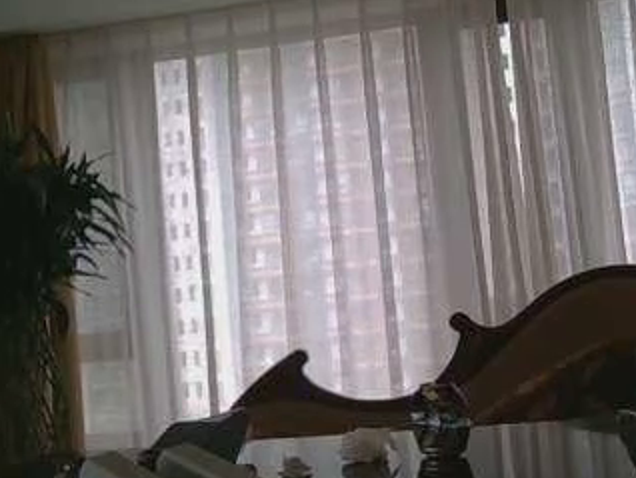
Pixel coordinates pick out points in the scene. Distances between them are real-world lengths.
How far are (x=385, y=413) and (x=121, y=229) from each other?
125.4 centimetres

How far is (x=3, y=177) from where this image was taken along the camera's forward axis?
2.62 meters

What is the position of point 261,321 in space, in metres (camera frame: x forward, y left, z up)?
(3.251, 0.228, -0.337)

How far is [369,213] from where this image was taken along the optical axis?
10.422 feet

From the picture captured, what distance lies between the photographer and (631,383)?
206.9 centimetres

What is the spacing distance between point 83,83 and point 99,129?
222 millimetres

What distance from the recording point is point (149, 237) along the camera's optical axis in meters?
3.40

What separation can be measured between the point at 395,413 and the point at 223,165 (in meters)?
1.37

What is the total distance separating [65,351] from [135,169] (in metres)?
0.81

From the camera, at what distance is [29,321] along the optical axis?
2705 millimetres

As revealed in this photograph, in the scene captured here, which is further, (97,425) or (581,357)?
(97,425)

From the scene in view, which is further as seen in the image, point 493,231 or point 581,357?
point 493,231

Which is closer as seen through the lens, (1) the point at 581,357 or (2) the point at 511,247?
(1) the point at 581,357

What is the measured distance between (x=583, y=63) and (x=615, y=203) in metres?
0.58

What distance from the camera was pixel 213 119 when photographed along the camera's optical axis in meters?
3.37

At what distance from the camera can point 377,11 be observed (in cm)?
323.0

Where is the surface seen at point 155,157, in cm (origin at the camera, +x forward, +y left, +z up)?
(342.0, 68.6, 34.9)

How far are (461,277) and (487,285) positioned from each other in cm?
10.7

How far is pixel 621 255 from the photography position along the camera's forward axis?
9.444ft

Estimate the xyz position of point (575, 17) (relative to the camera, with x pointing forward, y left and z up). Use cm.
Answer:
(305.3, -103.0, 89.3)

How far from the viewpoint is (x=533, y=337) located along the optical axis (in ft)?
7.88
